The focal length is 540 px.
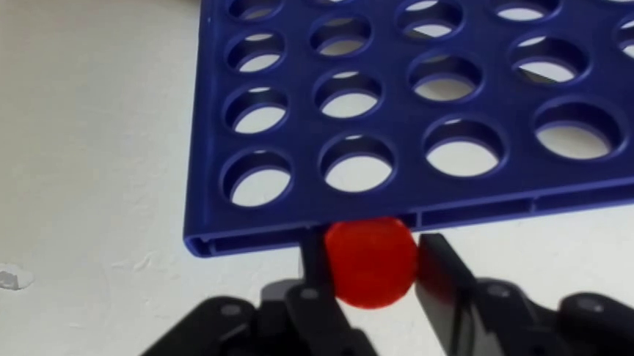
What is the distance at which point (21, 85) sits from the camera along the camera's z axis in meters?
0.309

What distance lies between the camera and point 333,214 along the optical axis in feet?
0.559

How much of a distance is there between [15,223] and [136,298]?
7.2 centimetres

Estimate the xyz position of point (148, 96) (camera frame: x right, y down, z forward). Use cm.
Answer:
(-11.1, -5.4, 35.0)

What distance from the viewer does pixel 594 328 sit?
0.117 m

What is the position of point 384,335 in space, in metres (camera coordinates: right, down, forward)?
(0.042, 0.098, 0.336)

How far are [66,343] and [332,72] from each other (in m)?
0.178

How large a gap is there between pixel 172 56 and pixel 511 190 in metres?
0.282

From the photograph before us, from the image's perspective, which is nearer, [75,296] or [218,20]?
[218,20]

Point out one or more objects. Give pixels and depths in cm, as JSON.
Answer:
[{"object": "red disc", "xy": [370, 267], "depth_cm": 16.3}]

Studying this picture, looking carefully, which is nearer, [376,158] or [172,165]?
[376,158]

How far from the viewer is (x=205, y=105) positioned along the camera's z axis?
0.205m

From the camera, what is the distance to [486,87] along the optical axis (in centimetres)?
19.0

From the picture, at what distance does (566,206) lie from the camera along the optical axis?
6.82 inches

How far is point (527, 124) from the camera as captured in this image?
0.178 m

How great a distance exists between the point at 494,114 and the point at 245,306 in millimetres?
110

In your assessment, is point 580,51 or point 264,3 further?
point 264,3

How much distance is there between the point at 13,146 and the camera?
287 mm
